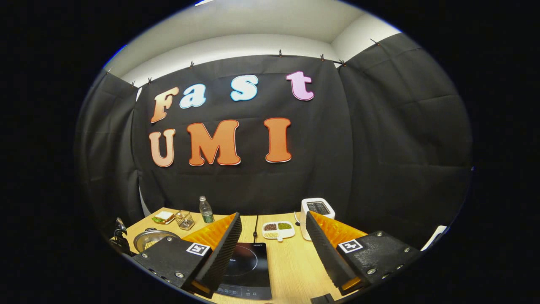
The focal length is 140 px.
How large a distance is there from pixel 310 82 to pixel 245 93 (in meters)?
0.497

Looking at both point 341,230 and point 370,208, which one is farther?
point 370,208

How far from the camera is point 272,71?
2.780 ft

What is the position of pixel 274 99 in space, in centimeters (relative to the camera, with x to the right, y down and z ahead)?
(2.6, -42.6, 84.1)

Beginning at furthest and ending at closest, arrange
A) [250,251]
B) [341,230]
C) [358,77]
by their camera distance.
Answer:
1. [358,77]
2. [250,251]
3. [341,230]

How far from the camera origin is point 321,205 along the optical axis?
0.513 m

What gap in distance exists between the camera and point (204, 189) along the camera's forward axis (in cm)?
82.4

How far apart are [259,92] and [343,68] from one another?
0.884 metres

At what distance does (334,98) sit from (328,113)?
17.4cm

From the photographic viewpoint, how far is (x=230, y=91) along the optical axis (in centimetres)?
83.1

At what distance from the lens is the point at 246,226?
62.1 cm

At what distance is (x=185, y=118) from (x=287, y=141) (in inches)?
29.42

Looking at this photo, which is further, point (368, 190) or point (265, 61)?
point (265, 61)

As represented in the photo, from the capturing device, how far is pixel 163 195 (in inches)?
31.66

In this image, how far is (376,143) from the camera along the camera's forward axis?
0.699m

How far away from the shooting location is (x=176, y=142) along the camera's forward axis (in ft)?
2.643

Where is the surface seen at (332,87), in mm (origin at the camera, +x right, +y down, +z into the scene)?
(495, -610, 874)

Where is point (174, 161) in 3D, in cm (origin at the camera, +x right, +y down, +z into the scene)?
(-69.8, 5.0, 80.7)

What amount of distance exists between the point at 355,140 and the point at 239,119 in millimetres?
849

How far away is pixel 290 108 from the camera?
84.9 cm

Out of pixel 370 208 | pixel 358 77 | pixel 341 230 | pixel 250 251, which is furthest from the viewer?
pixel 358 77

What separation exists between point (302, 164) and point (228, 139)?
0.504 metres

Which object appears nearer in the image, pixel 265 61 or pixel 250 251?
pixel 250 251
